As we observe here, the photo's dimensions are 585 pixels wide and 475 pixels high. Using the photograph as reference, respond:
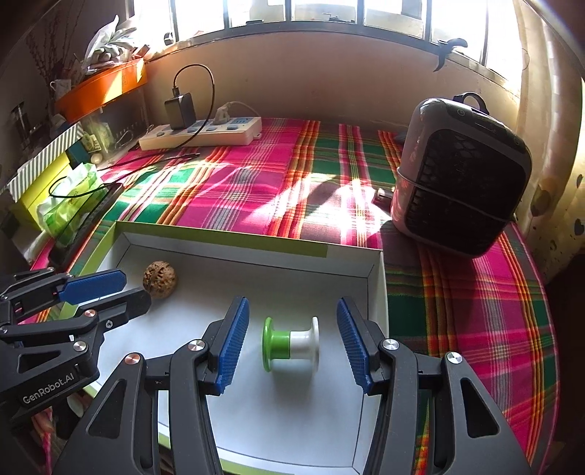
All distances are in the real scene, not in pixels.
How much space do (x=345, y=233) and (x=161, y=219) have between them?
0.637 feet

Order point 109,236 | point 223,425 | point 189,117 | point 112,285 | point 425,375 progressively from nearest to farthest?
1. point 425,375
2. point 223,425
3. point 112,285
4. point 109,236
5. point 189,117

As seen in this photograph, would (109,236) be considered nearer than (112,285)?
No

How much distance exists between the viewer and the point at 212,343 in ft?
0.26

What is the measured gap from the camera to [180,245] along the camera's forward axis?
0.586ft

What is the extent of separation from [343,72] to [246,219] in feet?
1.19

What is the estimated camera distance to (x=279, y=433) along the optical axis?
0.10 meters

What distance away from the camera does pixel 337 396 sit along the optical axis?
4.51 inches

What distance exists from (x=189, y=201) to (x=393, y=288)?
0.23 meters

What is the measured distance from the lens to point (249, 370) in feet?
0.42

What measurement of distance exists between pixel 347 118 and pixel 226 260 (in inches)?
15.46

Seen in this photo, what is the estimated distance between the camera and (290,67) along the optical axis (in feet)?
1.14

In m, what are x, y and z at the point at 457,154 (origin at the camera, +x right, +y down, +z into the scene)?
(0.117, -0.064, 0.117)

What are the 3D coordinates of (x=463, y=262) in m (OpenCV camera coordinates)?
(0.173, 0.017, 0.177)

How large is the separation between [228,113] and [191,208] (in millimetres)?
236

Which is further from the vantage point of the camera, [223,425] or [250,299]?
[250,299]

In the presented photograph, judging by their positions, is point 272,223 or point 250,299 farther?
point 272,223

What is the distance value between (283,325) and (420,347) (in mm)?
102

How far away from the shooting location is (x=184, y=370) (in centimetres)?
6.2

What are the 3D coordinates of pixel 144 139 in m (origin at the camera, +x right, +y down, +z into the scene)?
(-0.295, -0.214, 0.346)

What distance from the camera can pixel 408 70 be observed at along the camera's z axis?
0.29 m

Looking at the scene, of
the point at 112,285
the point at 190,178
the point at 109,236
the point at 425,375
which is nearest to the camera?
the point at 425,375

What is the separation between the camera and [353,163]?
28.7 centimetres
